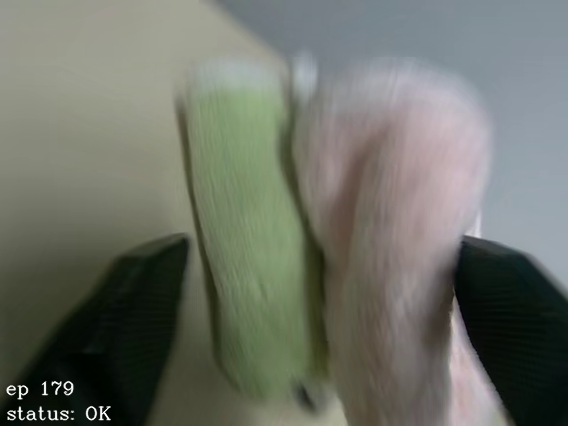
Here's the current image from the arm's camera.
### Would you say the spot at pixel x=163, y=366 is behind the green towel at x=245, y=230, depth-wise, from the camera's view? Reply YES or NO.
NO.

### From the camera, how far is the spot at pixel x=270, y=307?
~11.5 cm.

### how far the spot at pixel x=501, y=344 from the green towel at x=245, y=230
~7.7 cm.

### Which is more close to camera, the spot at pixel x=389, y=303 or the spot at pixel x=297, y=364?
The spot at pixel x=389, y=303.

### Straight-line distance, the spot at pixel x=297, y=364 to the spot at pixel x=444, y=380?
~5.0 cm.

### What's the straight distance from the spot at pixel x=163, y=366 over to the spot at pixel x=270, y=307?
~4.2 cm.

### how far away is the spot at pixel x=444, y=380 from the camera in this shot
~8.1 cm.

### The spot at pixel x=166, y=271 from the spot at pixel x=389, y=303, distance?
~5.2 cm.

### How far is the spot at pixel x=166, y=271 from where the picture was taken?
~8.2 cm.

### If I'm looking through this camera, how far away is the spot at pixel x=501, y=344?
~7.2 cm.

